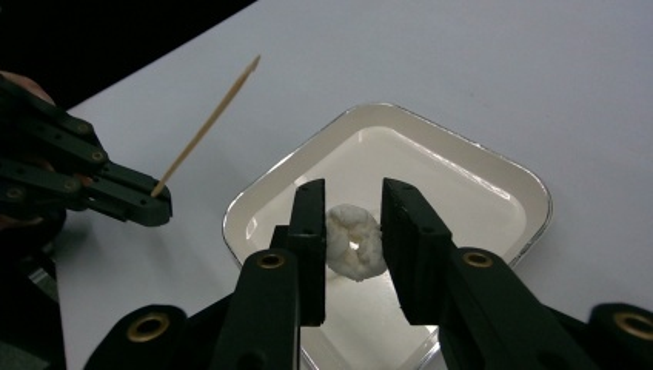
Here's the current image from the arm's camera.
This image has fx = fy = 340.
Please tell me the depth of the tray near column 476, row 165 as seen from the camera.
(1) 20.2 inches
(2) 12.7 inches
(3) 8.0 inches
3
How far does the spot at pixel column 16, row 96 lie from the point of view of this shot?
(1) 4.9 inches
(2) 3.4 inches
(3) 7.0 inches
3
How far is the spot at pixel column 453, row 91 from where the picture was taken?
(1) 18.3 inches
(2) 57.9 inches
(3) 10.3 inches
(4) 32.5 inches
3
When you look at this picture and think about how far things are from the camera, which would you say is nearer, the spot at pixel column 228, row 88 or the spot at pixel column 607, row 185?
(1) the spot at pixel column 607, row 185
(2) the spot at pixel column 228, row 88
1
